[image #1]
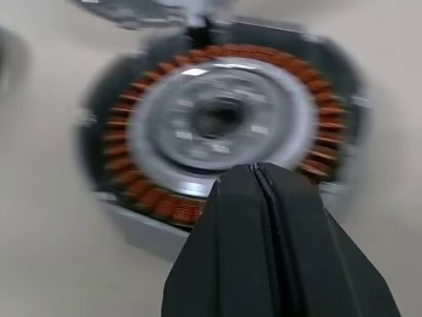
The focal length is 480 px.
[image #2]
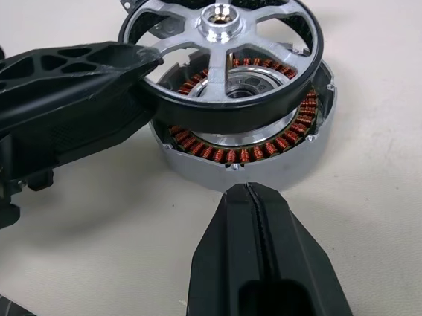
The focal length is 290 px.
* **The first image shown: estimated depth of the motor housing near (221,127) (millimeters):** 151
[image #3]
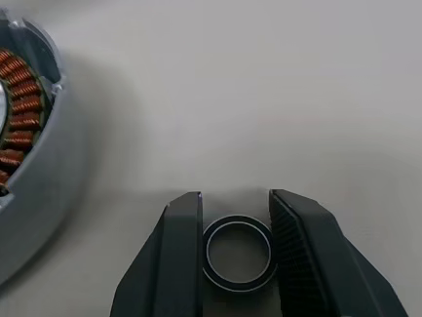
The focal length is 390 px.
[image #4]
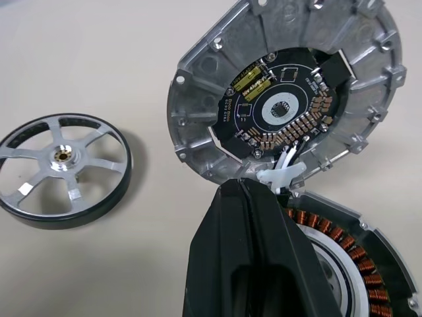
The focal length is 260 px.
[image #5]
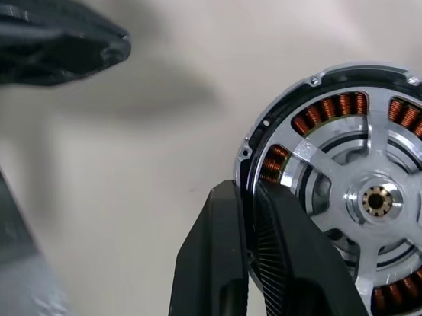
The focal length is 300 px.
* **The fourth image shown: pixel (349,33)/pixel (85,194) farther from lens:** pixel (85,194)
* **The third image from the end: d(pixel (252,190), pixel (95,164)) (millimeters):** 48
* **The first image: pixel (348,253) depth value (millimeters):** 70
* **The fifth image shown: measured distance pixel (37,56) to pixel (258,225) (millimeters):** 89
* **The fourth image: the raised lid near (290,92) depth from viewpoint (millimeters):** 104
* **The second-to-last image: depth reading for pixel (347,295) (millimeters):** 108
